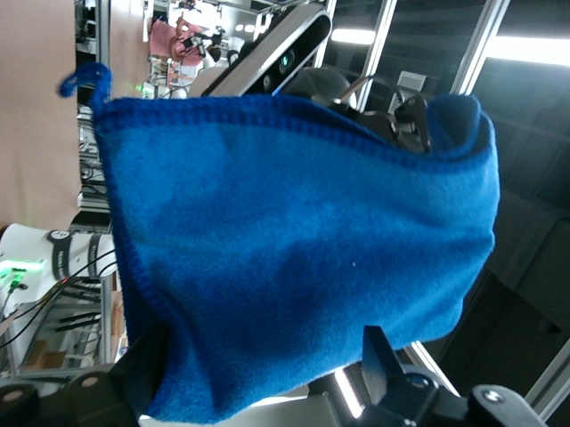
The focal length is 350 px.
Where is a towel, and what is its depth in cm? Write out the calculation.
Pixel: (278, 230)
Opposite edges: (116, 254), (495, 151)
Size in pixels = √((495 - 116)² + (254 - 151)²) = 393 px
True size ≈ 17.6 cm
Depth = focal length · true size / size in pixels = 350 · 17.6 / 393 = 15.7 cm
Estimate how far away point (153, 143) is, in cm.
12.8
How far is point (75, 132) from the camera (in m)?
1.303
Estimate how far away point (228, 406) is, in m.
0.147
